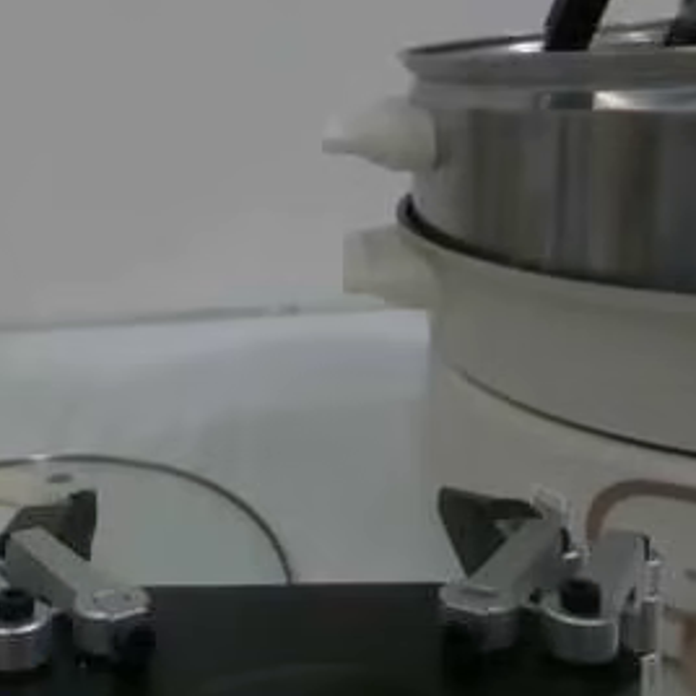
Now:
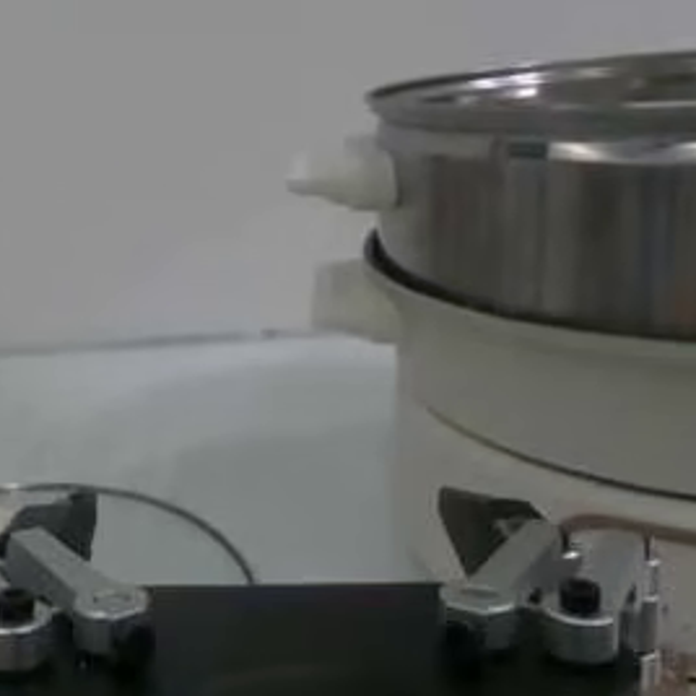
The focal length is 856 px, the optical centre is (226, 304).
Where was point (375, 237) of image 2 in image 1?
[409, 202]
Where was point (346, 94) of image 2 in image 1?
[378, 54]
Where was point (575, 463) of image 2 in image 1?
[622, 428]
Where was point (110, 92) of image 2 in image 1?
[131, 61]
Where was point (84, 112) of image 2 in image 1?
[104, 83]
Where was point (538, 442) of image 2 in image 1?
[584, 407]
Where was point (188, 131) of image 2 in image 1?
[210, 101]
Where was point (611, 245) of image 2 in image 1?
[668, 198]
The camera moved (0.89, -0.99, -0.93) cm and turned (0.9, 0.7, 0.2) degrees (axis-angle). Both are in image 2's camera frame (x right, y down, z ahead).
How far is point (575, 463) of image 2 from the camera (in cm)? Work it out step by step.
In image 1: (622, 428)
Lens distortion: small
Without the rotation = (622, 428) rotated by (-0.9, -0.7, -0.2) degrees = (611, 440)
Disparity in x = 611 - 575 = 36 px
Pixels from centre = 611 - 226 = 385 px
Depth = (focal length * move right - pixels from centre * move ahead) / disparity = (856 * 0.89 - 385 * (-0.93)) / 36 = (761.84 - (-358.05)) / 36 = 1119.89 / 36 = 31.1 cm
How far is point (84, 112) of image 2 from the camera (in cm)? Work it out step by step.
In image 1: (104, 83)
Lens distortion: small
Without the rotation = (104, 83) rotated by (-0.9, -0.7, -0.2) degrees = (93, 97)
Disparity in y = 97 - 112 = -15 px
Pixels from centre = 97 - 304 = -207 px
Depth = (focal length * move down - pixels from centre * move ahead) / disparity = (856 * (-0.99) - (-207) * (-0.93)) / (-15) = (-847.44 - 192.51) / (-15) = -1039.95 / (-15) = 69.3 cm
